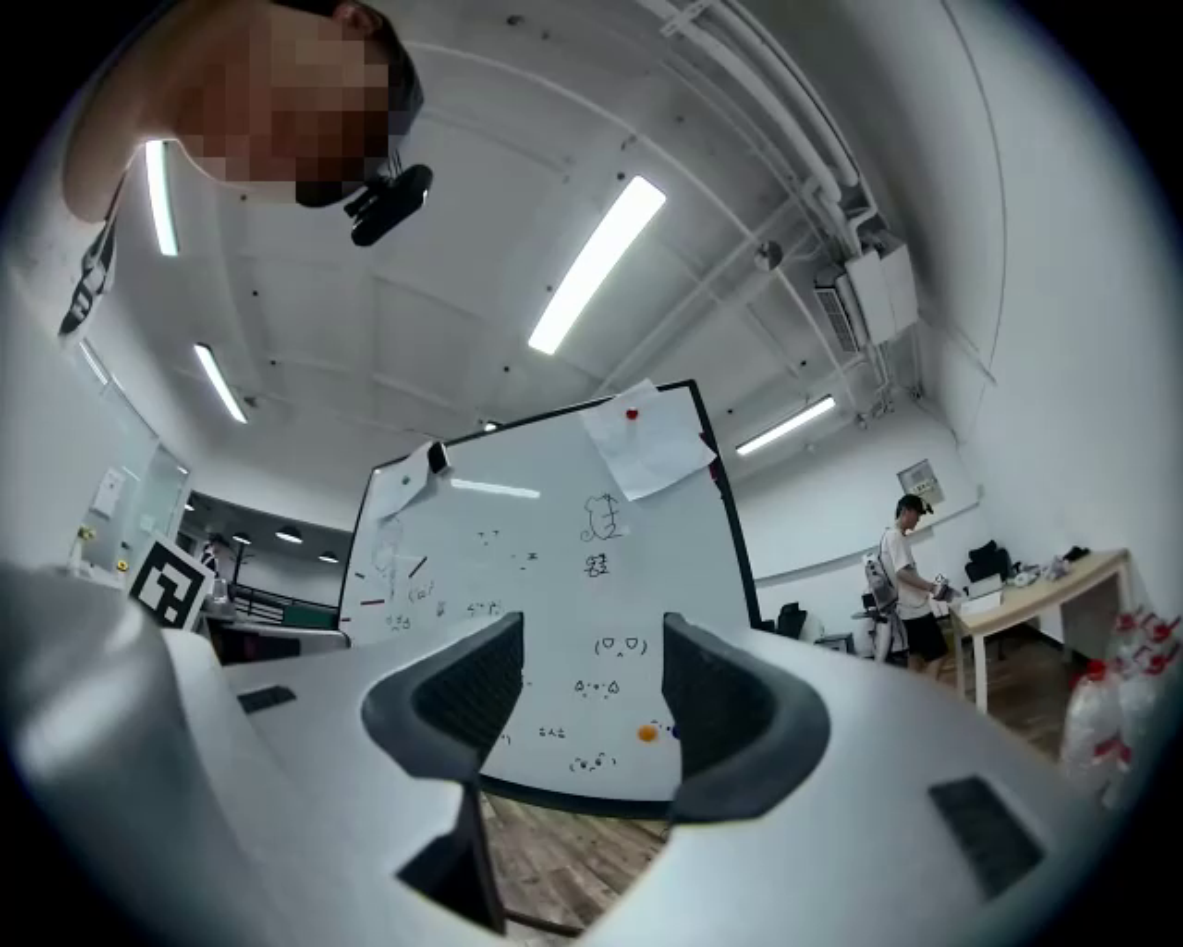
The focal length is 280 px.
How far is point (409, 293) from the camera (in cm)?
209.4
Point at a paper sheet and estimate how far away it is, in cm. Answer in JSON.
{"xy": [651, 448], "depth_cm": 62.1}
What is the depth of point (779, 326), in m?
2.189
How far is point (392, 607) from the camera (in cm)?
64.0
